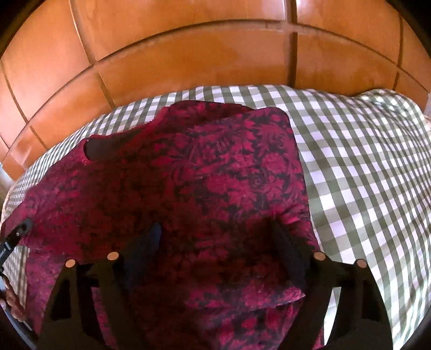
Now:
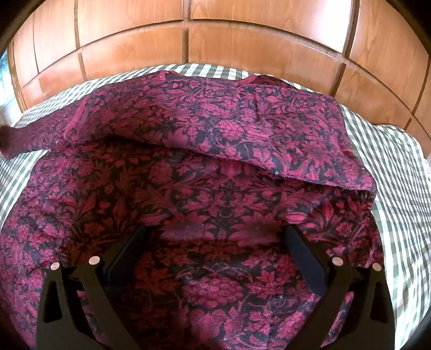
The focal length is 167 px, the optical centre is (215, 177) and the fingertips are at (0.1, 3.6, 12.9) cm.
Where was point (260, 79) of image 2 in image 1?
[168, 116]
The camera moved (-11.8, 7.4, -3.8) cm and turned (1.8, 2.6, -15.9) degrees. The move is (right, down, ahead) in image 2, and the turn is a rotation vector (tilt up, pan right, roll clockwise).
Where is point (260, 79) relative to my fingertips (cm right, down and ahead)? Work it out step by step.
Match in image 1: (168, 116)
Lens distortion: too large to triangulate
Depth by eye ≈ 23.5 cm
Right of the camera ≈ 7.4 cm
Down from the camera ≈ -16.3 cm
Offset = (right, down, depth) − fingertips = (7.4, -16.3, 23.5) − (0.1, 3.6, 12.9) = (7.3, -19.9, 10.6) cm
If I closed now, would that point be between the fingertips? no
